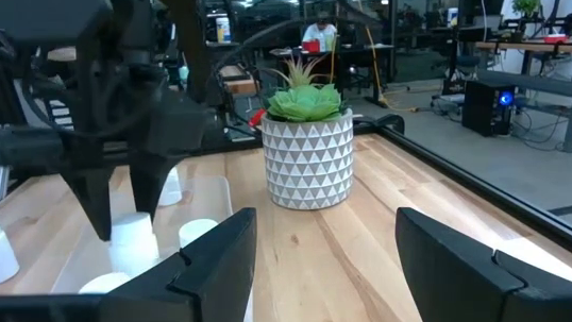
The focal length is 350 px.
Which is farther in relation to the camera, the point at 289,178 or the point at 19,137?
the point at 289,178

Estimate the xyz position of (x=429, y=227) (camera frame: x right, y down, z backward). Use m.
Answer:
(0.037, 0.017, -0.087)

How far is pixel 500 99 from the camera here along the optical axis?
9.806ft

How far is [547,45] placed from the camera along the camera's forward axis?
8.668ft

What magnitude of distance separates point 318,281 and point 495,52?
3885 millimetres

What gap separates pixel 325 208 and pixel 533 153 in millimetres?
2979

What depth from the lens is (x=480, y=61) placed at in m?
3.548

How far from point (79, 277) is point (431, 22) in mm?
4651

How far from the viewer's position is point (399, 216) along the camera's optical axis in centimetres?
10.2

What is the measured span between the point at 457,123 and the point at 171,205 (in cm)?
371.6

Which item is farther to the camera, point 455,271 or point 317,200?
point 317,200

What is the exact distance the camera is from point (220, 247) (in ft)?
0.253

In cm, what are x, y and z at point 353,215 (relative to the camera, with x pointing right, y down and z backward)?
(9.2, 7.4, -46.6)

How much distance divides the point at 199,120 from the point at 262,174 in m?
0.359

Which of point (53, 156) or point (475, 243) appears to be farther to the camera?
point (53, 156)

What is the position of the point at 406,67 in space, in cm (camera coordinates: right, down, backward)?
(155.9, -120.4, -440.6)

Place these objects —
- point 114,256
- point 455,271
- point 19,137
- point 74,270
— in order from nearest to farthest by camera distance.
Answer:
point 455,271 < point 19,137 < point 114,256 < point 74,270

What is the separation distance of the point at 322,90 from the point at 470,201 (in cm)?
26.1

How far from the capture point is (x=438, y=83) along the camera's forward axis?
4.813 meters

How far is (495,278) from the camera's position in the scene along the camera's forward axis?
0.061 meters

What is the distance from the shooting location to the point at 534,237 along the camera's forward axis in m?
0.384

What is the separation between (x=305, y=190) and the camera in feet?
1.550

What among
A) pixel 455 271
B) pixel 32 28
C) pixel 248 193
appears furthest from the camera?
pixel 248 193
